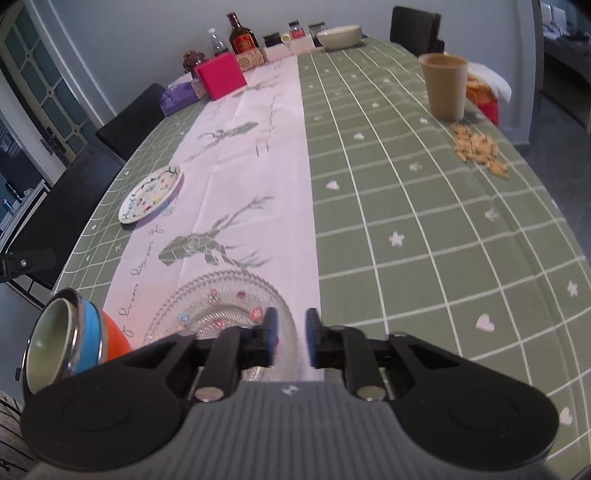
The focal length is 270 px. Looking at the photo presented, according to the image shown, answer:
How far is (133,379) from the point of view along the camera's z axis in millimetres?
55

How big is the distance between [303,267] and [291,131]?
0.266 m

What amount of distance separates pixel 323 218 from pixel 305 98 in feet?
1.161

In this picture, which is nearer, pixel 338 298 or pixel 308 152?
pixel 338 298

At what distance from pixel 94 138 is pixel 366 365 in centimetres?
195.4

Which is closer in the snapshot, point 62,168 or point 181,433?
point 181,433

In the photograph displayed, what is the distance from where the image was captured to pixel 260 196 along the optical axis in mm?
330

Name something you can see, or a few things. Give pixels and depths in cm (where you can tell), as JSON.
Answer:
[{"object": "tan cup", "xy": [445, 86], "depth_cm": 27.7}, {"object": "clear glass plate", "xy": [221, 306]}]

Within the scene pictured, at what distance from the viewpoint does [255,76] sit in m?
0.753

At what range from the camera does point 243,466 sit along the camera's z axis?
3.5cm

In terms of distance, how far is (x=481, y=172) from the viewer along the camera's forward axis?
0.241 meters

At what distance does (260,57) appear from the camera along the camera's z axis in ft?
2.809

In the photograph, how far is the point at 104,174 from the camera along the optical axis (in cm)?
61.7

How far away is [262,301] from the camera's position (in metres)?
0.228

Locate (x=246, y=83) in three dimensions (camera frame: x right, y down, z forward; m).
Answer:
(-0.135, -0.506, 0.728)

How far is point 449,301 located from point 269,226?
192mm

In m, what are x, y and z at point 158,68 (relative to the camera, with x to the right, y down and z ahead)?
(-0.586, -0.801, 0.930)

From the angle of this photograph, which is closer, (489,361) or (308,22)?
(489,361)
